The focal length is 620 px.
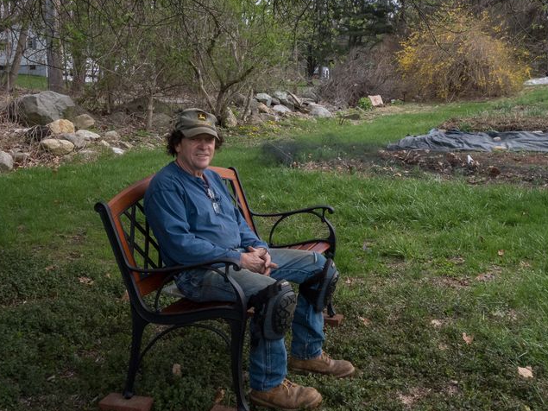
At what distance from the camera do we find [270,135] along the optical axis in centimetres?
1569

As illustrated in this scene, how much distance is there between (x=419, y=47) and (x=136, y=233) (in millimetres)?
19694

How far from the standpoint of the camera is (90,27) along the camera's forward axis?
7.43 m

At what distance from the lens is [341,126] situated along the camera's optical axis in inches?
700

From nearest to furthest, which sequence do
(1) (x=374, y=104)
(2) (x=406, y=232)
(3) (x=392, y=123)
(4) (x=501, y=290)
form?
1. (4) (x=501, y=290)
2. (2) (x=406, y=232)
3. (3) (x=392, y=123)
4. (1) (x=374, y=104)

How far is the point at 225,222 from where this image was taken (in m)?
3.46

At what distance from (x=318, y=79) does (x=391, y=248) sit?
22879 mm

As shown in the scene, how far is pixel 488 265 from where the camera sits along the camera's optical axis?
17.1 ft

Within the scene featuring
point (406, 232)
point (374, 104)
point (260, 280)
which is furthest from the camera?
point (374, 104)

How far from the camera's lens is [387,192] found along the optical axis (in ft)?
24.0

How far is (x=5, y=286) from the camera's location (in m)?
4.75

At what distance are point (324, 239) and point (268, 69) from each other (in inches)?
490

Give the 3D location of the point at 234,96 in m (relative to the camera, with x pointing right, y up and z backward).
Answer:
(-1.04, 2.86, -16.36)

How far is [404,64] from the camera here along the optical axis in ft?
79.9

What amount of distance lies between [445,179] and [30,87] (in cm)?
1541

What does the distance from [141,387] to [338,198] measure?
4.48 meters

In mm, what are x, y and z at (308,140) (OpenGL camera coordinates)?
(678, 1278, -12226)

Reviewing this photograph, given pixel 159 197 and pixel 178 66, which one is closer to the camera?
pixel 159 197

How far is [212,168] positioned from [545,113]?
1338cm

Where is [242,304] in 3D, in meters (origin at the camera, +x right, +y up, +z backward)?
(-0.15, -0.45, -2.85)

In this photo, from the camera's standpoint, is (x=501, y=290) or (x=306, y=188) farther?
(x=306, y=188)

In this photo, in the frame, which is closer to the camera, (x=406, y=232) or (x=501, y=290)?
(x=501, y=290)

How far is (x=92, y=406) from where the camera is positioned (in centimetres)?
323
